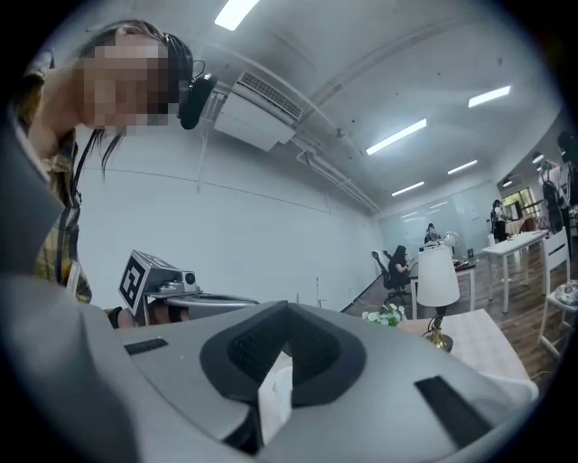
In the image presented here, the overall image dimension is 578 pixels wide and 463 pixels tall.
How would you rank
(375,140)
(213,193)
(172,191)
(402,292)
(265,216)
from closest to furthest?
(172,191), (213,193), (265,216), (402,292), (375,140)

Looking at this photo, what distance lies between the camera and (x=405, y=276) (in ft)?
6.64

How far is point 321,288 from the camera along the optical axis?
206.0 centimetres

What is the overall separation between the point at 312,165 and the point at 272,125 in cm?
95.8

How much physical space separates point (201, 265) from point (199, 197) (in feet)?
2.23

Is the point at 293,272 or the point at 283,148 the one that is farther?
the point at 283,148

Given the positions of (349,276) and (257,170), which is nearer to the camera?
(257,170)

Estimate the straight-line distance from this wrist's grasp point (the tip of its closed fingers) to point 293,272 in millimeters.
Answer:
1753

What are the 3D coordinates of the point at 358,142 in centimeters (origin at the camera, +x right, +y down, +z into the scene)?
(158.5, -204.8, 268.8)

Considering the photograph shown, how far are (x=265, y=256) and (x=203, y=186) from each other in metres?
1.05

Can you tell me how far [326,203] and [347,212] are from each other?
1.04m

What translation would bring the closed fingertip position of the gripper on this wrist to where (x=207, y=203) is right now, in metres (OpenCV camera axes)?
(-0.855, -0.319, 1.164)

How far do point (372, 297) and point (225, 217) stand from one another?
3348 millimetres

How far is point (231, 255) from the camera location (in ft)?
4.29

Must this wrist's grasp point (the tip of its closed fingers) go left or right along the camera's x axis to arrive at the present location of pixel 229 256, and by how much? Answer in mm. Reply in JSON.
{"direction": "left", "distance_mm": 605}

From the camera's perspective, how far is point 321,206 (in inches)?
108.80

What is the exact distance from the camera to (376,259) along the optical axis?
2.54 meters

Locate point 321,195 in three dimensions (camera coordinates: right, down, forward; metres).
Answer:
(0.688, -0.742, 2.895)

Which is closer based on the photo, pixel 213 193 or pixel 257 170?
pixel 213 193

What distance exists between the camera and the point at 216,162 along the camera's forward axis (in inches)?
56.93

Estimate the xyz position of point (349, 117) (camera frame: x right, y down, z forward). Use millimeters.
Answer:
(1111, -2137, 2032)

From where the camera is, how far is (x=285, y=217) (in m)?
1.98

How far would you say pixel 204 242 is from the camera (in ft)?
3.81

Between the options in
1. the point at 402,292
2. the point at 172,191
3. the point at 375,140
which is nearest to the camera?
the point at 172,191

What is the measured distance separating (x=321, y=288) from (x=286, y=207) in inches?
55.04

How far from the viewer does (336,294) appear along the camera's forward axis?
2.30 meters

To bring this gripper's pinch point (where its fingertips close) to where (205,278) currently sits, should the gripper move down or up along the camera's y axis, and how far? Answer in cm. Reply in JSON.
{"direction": "down", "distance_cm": 38.5}
